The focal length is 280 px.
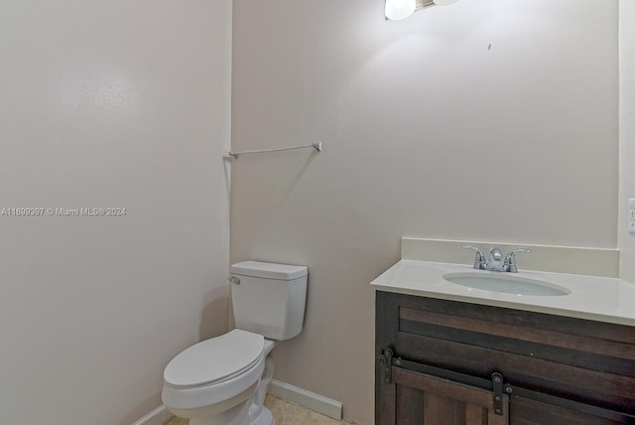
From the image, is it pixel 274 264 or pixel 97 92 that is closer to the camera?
pixel 97 92

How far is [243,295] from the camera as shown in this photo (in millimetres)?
1528

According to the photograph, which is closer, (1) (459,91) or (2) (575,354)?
(2) (575,354)

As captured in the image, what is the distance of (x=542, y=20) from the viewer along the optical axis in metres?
1.09

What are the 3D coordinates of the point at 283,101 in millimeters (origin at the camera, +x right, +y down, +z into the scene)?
(-203, -655, 1659)

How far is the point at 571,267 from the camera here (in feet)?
3.40

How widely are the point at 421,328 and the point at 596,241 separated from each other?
0.75 metres

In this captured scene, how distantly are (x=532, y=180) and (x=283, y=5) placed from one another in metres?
1.63

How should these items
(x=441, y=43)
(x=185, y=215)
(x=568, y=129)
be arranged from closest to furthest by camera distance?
(x=568, y=129) → (x=441, y=43) → (x=185, y=215)

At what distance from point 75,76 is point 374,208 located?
54.7 inches

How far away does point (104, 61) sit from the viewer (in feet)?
4.00

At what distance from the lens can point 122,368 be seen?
1288mm

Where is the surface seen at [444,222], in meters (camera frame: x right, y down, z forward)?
(0.57, 0.05, 1.25)

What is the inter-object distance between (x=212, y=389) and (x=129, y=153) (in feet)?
3.59

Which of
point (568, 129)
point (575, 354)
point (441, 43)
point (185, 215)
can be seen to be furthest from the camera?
point (185, 215)

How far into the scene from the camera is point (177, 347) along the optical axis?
5.04 feet

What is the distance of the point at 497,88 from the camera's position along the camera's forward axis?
1160 mm

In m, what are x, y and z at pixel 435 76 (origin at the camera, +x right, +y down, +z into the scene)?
(0.53, -0.61, 1.27)

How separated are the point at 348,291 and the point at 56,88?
1517 millimetres

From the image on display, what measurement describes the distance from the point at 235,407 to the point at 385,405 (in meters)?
0.69

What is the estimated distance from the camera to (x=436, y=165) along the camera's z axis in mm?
1270

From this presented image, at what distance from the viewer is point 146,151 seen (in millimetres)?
1386
